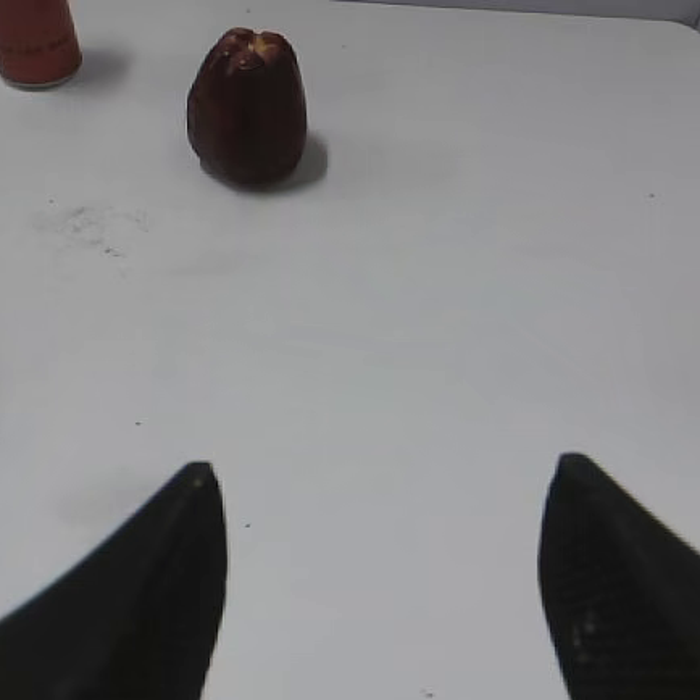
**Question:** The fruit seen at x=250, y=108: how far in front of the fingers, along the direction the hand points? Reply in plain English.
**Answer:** The approach depth from the fingertips to the fruit seen at x=250, y=108 is about 378 mm.

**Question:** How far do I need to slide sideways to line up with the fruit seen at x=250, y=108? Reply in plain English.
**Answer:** Measured left/right from the fingertips, the fruit seen at x=250, y=108 sits 73 mm to the left.

